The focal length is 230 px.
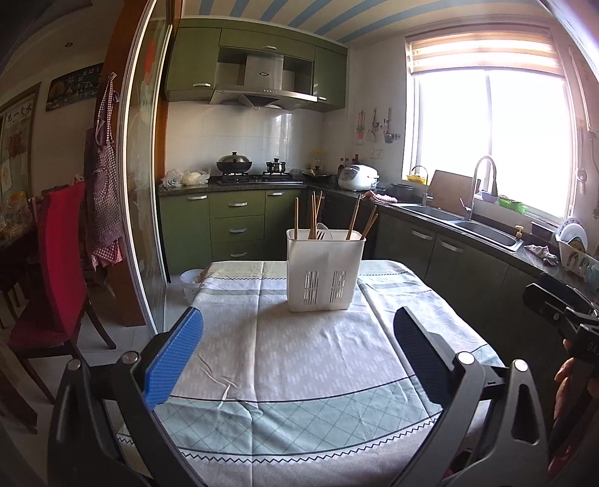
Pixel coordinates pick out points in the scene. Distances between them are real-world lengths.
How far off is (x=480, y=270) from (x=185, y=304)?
1.815m

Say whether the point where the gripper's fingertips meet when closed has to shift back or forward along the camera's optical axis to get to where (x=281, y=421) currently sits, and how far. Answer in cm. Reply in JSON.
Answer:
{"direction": "forward", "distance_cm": 9.7}

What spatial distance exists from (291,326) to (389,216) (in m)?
1.020

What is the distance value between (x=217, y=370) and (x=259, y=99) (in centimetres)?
214.6

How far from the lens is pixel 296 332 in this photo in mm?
396

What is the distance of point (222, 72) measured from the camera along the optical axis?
5.626 feet

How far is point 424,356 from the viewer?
75mm

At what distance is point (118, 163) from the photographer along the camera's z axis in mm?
616

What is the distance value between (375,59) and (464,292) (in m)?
2.191

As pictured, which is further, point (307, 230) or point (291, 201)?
point (291, 201)

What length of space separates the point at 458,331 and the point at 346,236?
0.328 metres

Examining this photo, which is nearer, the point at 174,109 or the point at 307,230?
the point at 307,230

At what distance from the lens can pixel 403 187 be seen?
1.560m

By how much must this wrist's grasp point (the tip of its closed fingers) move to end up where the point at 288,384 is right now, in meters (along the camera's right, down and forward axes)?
(-0.013, 0.164, 0.158)

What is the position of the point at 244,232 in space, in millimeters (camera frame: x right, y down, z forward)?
(-451, -109, 1908)

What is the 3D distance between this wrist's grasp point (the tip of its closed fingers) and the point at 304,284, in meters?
0.303

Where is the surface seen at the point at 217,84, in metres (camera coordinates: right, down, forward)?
(-0.639, -1.285, 1.428)

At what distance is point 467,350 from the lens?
1.072 ft

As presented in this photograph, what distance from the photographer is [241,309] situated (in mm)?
449

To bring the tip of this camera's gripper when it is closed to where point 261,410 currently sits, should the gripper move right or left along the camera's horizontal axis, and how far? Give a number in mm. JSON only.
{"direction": "left", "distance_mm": 48}

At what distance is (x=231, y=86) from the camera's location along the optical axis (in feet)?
4.870

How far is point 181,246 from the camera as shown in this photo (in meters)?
1.704

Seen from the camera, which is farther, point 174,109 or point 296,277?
point 174,109

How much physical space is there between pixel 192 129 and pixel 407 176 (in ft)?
6.556

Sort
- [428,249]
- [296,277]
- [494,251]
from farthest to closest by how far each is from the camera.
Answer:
[428,249]
[494,251]
[296,277]

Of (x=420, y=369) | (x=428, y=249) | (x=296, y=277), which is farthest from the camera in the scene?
(x=428, y=249)

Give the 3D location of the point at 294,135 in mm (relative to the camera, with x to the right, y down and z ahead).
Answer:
(-37, -1218, 2338)
